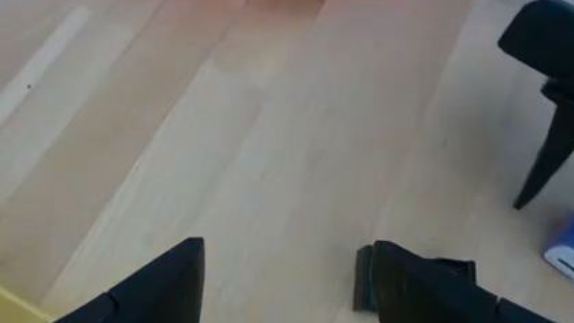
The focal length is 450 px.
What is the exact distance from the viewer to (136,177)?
24.7cm

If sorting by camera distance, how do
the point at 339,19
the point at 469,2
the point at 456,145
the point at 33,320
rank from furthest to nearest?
the point at 469,2 → the point at 339,19 → the point at 456,145 → the point at 33,320

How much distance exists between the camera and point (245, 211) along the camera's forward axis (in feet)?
0.823

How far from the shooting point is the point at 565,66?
9.11 inches

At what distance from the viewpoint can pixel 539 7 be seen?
226 mm

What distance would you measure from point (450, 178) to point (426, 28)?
0.111 m

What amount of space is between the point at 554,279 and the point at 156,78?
0.265m

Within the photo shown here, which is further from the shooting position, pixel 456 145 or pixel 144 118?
pixel 456 145

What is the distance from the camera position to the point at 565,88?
23.6 centimetres

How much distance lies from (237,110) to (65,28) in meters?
0.124

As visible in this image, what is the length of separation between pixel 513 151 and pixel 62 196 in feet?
0.906

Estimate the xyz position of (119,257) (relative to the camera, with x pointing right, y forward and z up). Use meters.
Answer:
(-0.090, 0.229, -0.052)

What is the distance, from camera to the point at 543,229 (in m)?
0.279

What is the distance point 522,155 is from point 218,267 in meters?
0.205

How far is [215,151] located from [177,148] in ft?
0.074

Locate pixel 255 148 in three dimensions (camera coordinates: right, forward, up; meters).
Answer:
(-0.020, 0.267, 0.008)

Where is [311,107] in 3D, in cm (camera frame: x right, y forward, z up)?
(1.4, 28.4, 3.4)

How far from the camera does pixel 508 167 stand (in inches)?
11.46

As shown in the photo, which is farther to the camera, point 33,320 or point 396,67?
point 396,67

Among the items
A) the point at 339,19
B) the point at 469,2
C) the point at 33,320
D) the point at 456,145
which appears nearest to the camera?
the point at 33,320

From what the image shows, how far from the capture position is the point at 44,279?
218 millimetres

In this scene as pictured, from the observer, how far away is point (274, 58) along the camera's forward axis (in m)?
0.293

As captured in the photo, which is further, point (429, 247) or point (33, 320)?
point (429, 247)
